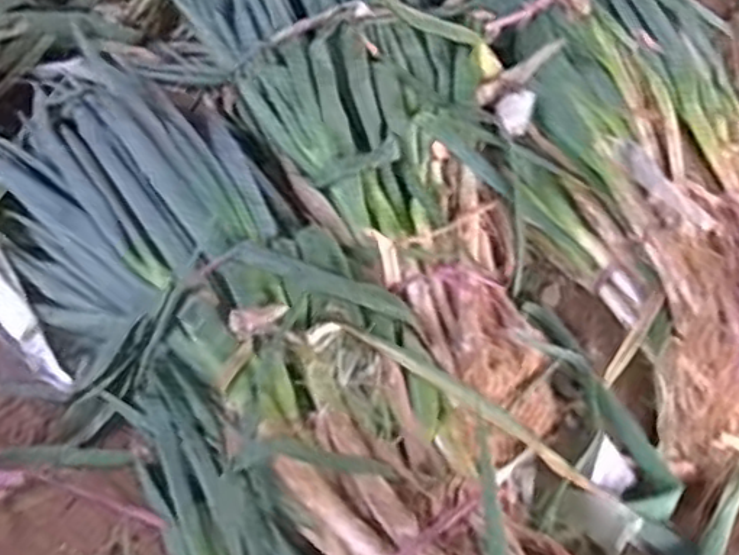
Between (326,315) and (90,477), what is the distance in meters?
0.315

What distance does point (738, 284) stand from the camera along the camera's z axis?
970mm

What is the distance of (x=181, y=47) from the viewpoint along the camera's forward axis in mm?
1529

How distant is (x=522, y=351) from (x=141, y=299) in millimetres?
456

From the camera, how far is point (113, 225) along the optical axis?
1.110m

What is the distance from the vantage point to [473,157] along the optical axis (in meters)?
1.177

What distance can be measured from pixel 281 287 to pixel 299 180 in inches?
9.33

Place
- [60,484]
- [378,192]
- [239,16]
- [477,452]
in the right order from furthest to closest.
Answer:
[239,16], [378,192], [60,484], [477,452]

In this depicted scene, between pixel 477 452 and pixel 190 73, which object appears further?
pixel 190 73

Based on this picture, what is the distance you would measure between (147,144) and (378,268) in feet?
1.169

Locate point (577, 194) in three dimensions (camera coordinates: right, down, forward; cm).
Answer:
(28.8, -11.4, 115.8)

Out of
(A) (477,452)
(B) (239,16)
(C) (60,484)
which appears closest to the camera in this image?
(A) (477,452)

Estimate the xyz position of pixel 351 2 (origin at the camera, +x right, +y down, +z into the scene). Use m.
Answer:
(-0.027, -0.424, 1.307)

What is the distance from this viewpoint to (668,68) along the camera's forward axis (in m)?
1.103

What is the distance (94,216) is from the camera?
3.736ft

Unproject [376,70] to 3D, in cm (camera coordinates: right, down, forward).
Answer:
(1.0, -29.6, 121.2)

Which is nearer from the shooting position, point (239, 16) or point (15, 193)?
point (15, 193)

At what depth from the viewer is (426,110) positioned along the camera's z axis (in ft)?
3.902

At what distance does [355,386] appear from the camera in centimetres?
93.4

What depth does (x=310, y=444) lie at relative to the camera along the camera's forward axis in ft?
2.914

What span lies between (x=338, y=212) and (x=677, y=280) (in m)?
0.440

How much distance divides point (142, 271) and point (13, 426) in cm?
22.6

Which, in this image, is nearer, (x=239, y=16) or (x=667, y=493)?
(x=667, y=493)
